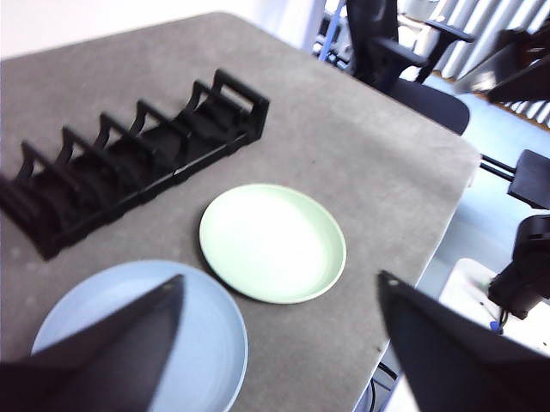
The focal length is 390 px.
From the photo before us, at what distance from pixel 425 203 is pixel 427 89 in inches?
50.10

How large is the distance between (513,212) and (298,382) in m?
2.027

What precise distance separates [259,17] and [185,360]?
1131 millimetres

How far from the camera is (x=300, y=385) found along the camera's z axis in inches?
16.33

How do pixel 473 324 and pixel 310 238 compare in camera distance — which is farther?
pixel 310 238

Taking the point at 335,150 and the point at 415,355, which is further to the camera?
the point at 335,150

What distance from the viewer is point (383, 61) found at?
1.576 m

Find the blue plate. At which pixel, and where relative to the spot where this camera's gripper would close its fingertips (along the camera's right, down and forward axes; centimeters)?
(202,343), offset (-8.4, 11.8, 28.0)

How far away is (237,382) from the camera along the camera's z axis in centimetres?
38.0

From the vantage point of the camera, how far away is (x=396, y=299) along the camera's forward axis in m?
0.114

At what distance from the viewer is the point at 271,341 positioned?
442 mm

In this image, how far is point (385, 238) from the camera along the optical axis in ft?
1.988

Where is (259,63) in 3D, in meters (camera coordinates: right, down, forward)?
(-0.051, -0.340, 0.924)

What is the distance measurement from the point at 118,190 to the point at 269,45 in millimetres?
666

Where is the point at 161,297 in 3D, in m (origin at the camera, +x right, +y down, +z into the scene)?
(-0.034, 0.026, 0.110)

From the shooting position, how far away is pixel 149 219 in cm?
52.3

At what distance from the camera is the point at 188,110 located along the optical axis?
67.8 centimetres

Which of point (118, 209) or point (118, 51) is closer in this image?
point (118, 209)
